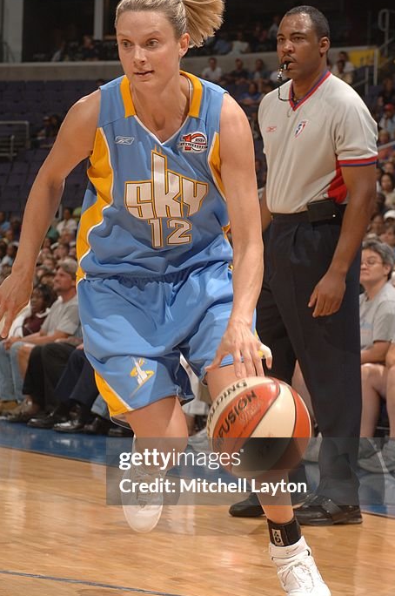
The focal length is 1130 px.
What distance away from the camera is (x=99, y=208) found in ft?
11.2

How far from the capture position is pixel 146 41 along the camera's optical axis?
3144 millimetres

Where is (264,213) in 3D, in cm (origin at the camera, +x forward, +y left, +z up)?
(499, -30, 37)

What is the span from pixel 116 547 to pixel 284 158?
5.85 ft

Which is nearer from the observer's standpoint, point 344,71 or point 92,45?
point 344,71

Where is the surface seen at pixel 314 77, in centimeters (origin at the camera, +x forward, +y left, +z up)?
(480, -49, 93)

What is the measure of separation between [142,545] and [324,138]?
1.83 metres

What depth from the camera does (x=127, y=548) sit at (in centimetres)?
408

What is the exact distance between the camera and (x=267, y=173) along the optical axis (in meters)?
4.91

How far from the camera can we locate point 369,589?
3510mm

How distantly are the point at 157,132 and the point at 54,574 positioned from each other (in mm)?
1464

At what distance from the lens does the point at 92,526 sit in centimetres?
452

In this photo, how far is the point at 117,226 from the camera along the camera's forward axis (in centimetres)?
337

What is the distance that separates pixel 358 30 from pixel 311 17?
20.8 m

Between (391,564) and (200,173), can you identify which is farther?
(391,564)

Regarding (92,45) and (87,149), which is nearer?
(87,149)

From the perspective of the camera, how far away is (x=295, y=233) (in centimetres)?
475

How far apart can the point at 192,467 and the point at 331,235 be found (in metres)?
2.16

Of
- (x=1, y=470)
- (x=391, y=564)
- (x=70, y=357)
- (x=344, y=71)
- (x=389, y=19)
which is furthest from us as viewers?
(x=389, y=19)

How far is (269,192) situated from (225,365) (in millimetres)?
1881

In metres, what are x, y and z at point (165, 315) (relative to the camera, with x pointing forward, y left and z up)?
(3.37, 0.10, -0.05)

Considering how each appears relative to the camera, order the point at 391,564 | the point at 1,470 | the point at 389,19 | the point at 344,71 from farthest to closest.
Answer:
the point at 389,19, the point at 344,71, the point at 1,470, the point at 391,564

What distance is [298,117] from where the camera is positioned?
15.7 ft
